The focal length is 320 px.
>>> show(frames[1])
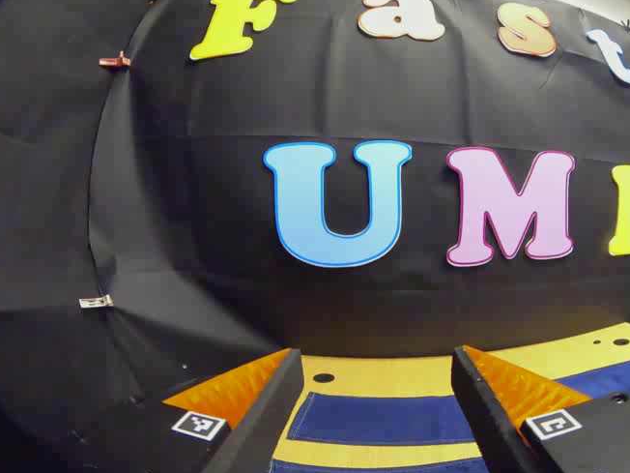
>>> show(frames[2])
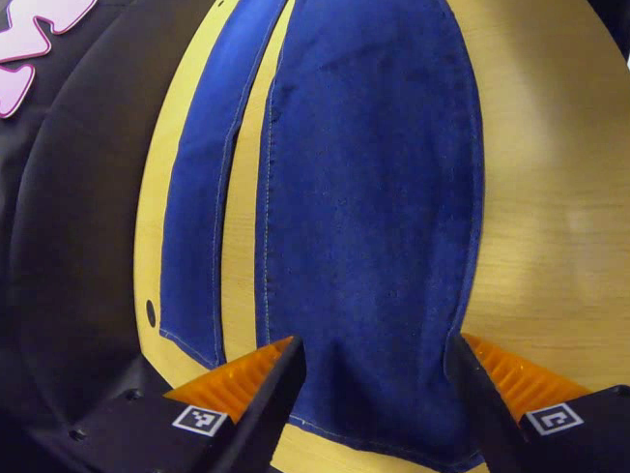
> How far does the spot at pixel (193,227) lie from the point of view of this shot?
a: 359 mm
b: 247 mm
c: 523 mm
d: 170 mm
a
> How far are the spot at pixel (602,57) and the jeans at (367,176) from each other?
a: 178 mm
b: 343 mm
a
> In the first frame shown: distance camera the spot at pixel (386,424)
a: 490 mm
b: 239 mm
a
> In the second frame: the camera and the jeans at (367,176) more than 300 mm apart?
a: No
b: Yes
a
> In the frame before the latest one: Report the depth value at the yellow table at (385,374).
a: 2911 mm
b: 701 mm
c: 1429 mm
b
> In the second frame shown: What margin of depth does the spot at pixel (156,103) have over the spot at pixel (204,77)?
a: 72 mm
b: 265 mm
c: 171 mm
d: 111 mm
c
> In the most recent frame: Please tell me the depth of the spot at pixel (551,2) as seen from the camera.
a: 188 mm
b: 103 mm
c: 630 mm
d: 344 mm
b
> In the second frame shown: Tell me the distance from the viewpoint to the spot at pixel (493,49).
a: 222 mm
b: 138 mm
b
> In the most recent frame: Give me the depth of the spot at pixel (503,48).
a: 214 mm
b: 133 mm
b
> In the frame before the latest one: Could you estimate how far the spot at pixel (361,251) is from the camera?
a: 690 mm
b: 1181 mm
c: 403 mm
a
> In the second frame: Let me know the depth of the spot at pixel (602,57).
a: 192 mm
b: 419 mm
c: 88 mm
c
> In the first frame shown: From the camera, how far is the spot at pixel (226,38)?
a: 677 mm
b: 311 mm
a
